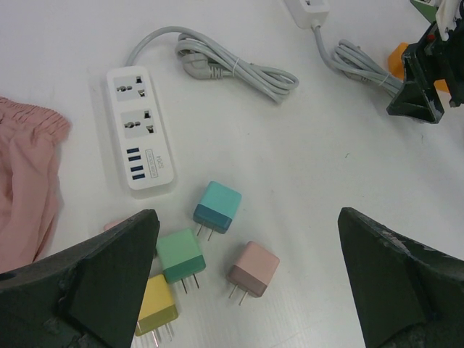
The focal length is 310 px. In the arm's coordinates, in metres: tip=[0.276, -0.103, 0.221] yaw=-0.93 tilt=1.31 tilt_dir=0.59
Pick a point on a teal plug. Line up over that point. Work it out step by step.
Teal plug: pixel (220, 201)
Spot straight below the gripper: (214, 270)
Error right in the image ≈ 0.002 m
Error up in the image ≈ 0.070 m
Image right, in the arm's axes = (cos(yaw), sin(yaw)) = (cos(-0.93), sin(-0.93)) = (0.598, -0.802)
Image up, in the arm's axes = (-sin(yaw), cos(yaw)) = (0.802, 0.598)
Move = error right × image right + error up × image up = 0.002 × (0.598, -0.802) + 0.070 × (0.802, 0.598) = (0.057, 0.040) m
Goal = tip + move = (0.276, -0.103) + (0.057, 0.040) = (0.333, -0.063) m
Length of the move = √(0.057² + 0.040²) = 0.070 m
Lined up already (within 0.02 m)? 0.070 ≥ 0.02, so no
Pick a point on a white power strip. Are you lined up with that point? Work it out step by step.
White power strip: pixel (143, 144)
Spot straight below the gripper: (214, 270)
Error right in the image ≈ -0.085 m
Error up in the image ≈ 0.127 m
Image right, in the arm's axes = (cos(yaw), sin(yaw)) = (cos(-0.93), sin(-0.93)) = (0.598, -0.802)
Image up, in the arm's axes = (-sin(yaw), cos(yaw)) = (0.802, 0.598)
Move = error right × image right + error up × image up = -0.085 × (0.598, -0.802) + 0.127 × (0.802, 0.598) = (0.051, 0.144) m
Goal = tip + move = (0.276, -0.103) + (0.051, 0.144) = (0.327, 0.041) m
Length of the move = √(0.051² + 0.144²) = 0.153 m
Lined up (within 0.02 m)? 0.153 ≥ 0.02, so no
